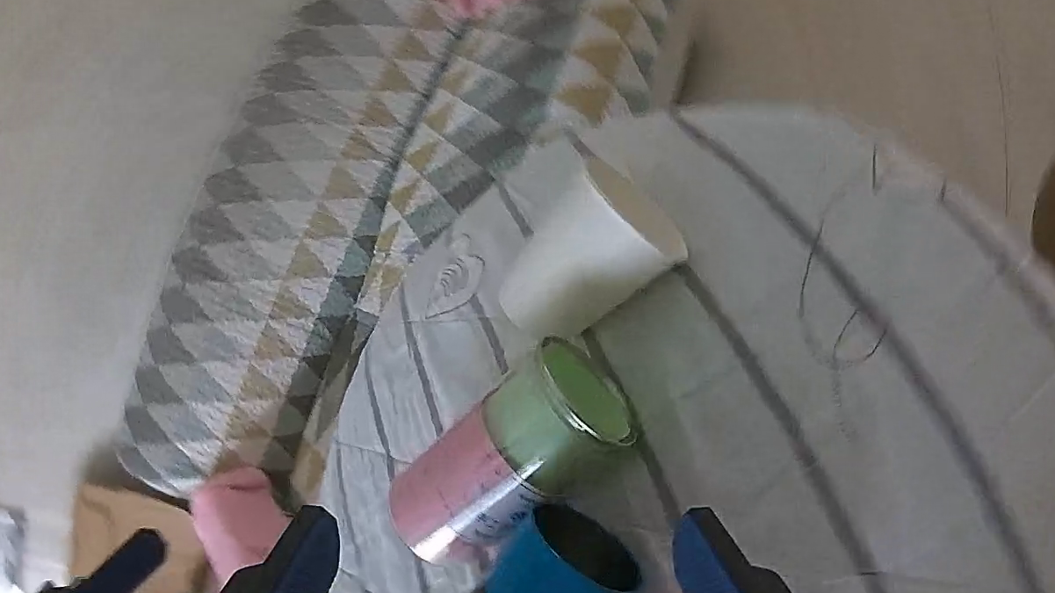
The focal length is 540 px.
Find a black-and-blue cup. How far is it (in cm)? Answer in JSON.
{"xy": [564, 577], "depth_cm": 21.3}
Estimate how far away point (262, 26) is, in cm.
117.1
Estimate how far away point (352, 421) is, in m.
0.46
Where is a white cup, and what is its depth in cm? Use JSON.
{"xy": [603, 240], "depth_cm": 24.4}
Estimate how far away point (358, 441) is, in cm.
44.4
